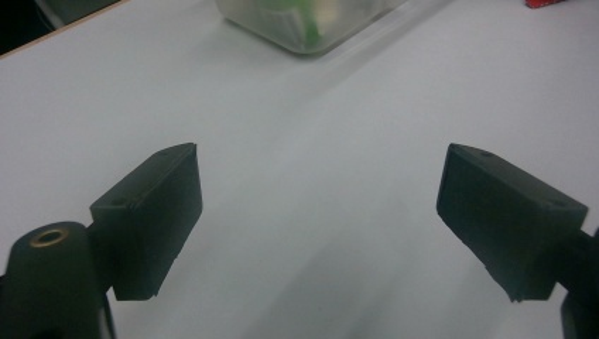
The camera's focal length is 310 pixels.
I need to know which is nearer the camera, the spot at pixel (17, 40) or the spot at pixel (533, 140). Answer: The spot at pixel (533, 140).
Out of the spot at pixel (69, 245) and the spot at pixel (514, 92), which is closer in? Answer: The spot at pixel (69, 245).
Give me the direct distance from the spot at pixel (567, 95) to the spot at pixel (17, 40). A rough figure will do. Don't use digits. Answer: Two hundred fourteen centimetres.
I want to know how far the spot at pixel (441, 133) is from the spot at pixel (10, 149). A rough figure will do. Don't use digits. Answer: Twenty-nine centimetres.
Estimate the distance from the camera to the spot at pixel (441, 133). A rough figure will do. Don't use digits. Answer: Eighteen centimetres.
What is the distance between the camera and the spot at pixel (10, 149)? A rough figure will do. Don't use digits. Answer: Twenty-one centimetres.
